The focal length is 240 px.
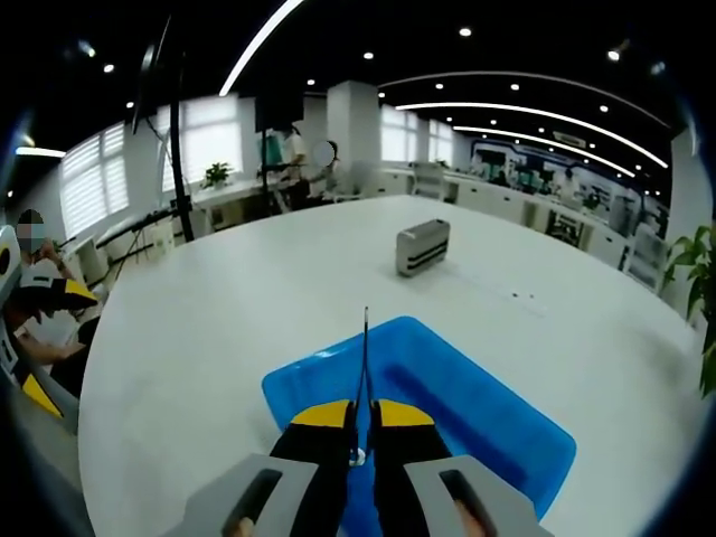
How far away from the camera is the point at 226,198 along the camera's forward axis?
5.500 feet

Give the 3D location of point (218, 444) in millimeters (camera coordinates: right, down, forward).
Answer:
(-108, 120, 125)

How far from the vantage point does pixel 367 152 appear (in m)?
3.779

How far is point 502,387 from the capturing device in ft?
0.392

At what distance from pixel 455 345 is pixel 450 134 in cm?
674.6

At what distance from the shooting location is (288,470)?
0.156 feet

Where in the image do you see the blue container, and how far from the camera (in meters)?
(470, 404), 0.139 meters

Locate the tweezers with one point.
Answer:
[364, 358]

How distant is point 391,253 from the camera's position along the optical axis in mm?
424

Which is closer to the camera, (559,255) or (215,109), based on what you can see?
(559,255)

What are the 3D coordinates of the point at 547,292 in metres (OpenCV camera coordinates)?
(0.314, 0.009, 0.307)

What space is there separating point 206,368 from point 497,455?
0.264 meters

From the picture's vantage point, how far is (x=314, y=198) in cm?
223.5

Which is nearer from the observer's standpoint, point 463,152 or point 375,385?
point 375,385

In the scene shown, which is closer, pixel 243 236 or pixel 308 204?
pixel 243 236

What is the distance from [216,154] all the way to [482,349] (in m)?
4.515

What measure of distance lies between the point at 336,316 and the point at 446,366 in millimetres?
147

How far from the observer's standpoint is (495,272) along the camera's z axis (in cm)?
36.6

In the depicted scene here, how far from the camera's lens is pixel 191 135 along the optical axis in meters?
2.594
